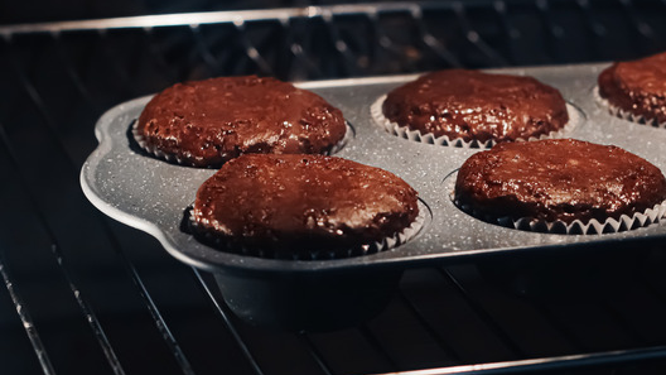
The white paper liner near (317, 253) — real length? Round it.
Answer:
7 cm.
What is the longest measurement of the chocolate muffin near (302, 205)? Round it.
Answer:
7 cm.
need distance the chocolate muffin near (302, 205) to the white paper liner near (317, 253)
Round it.
Answer:
2 cm.
